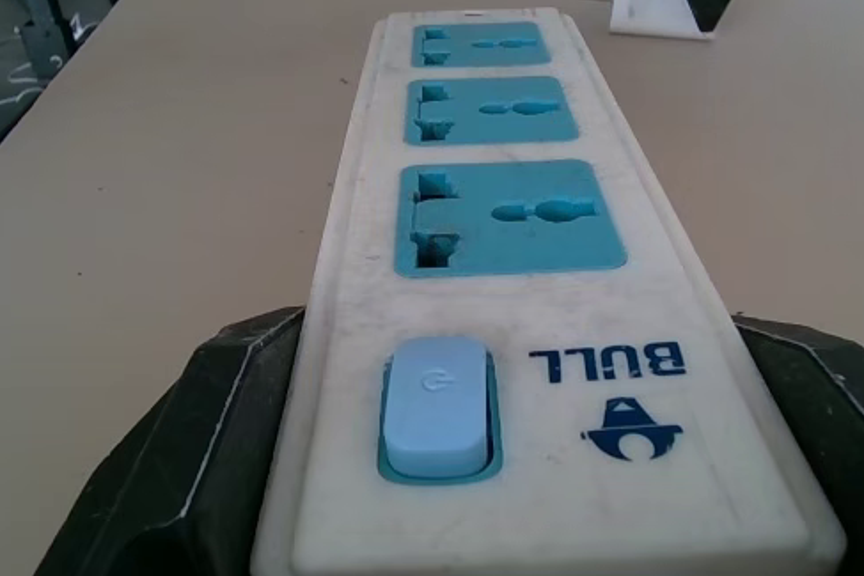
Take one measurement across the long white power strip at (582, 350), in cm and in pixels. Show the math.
Actual span ≈ 5.8 cm
Edges: (313, 290), (766, 391)
Span in the image = √((766 - 313)² + (391 - 290)²) = 464 px
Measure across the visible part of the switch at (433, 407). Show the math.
Actual span ≈ 1.1 cm
Edges: (384, 407), (486, 407)
Span in the image = 486 - 384 = 102 px
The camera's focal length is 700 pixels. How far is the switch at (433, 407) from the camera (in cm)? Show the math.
Distance from the camera = focal length × actual span / span in the image = 700 × 1.1 / 102 = 7.5 cm
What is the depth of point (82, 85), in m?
0.24
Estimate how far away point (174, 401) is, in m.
0.07
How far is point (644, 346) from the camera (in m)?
0.08
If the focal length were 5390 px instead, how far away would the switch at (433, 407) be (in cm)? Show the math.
Distance from the camera = focal length × actual span / span in the image = 5390 × 1.1 / 102 = 58.1 cm
